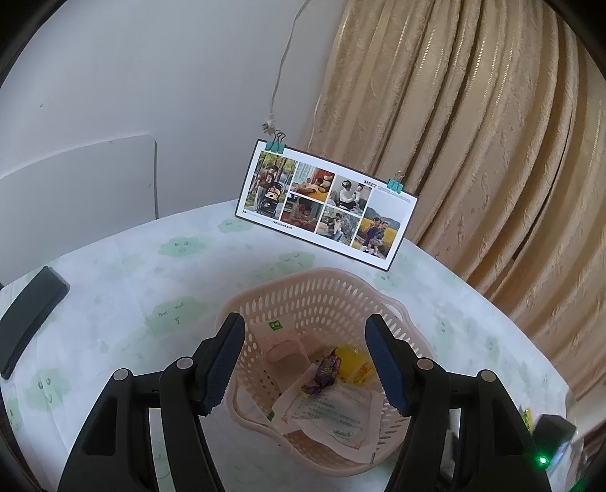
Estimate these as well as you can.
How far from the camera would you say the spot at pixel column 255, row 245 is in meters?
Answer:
0.357 m
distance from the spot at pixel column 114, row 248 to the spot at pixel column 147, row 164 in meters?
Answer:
0.513 m
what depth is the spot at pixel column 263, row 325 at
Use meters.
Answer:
0.198 m
